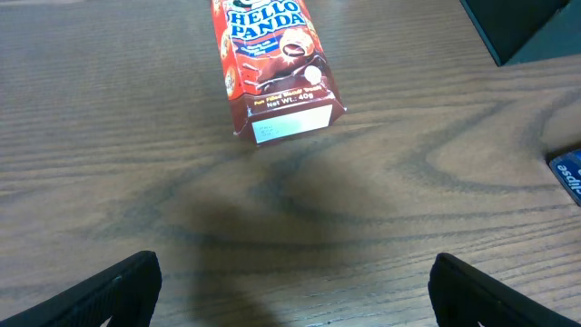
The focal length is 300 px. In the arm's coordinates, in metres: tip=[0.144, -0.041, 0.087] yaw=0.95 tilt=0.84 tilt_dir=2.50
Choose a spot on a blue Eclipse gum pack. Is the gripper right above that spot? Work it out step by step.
Blue Eclipse gum pack: at (566, 163)
Spot straight below the gripper: (285, 274)
Gap right in the picture ~ 0.204 m
Gap up in the picture ~ 0.078 m
Picture right, in the arm's axes = (cos(yaw), sin(yaw)) = (cos(0.95), sin(0.95)) = (0.582, 0.813)
Picture up, in the arm's axes = (-sin(yaw), cos(yaw)) = (-0.813, 0.582)
Move = gap right * picture right + gap up * picture up = 0.204 * (0.582, 0.813) + 0.078 * (-0.813, 0.582) = (0.055, 0.211) m
New position = tip + move = (0.144, -0.041) + (0.055, 0.211) = (0.199, 0.170) m
Distance to move = sqrt(0.055**2 + 0.211**2) = 0.218 m
Lined up (within 0.02 m)? 0.218 >= 0.02, so no
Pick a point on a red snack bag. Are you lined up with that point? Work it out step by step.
Red snack bag: at (281, 87)
Spot straight below the gripper: (285, 274)
Gap right in the picture ~ -0.006 m
Gap up in the picture ~ 0.113 m
Picture right, in the arm's axes = (cos(yaw), sin(yaw)) = (cos(0.95), sin(0.95)) = (0.582, 0.813)
Picture up, in the arm's axes = (-sin(yaw), cos(yaw)) = (-0.813, 0.582)
Move = gap right * picture right + gap up * picture up = -0.006 * (0.582, 0.813) + 0.113 * (-0.813, 0.582) = (-0.095, 0.061) m
New position = tip + move = (0.144, -0.041) + (-0.095, 0.061) = (0.049, 0.020) m
Distance to move = sqrt((-0.095)**2 + 0.061**2) = 0.113 m
Lined up (within 0.02 m)? 0.113 >= 0.02, so no
